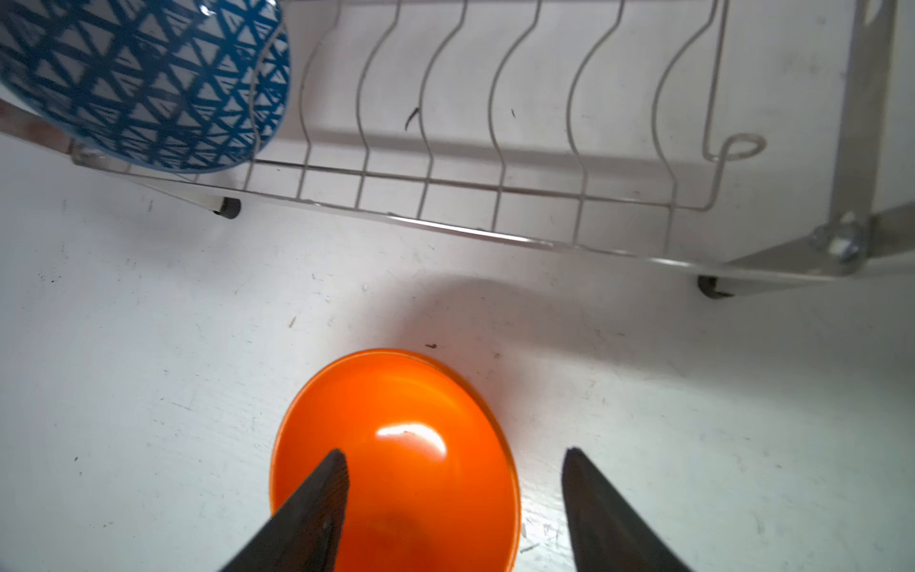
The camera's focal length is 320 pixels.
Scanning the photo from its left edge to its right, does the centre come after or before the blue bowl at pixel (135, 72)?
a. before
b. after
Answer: b
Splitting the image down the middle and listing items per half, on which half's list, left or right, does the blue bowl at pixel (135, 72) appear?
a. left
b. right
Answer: a
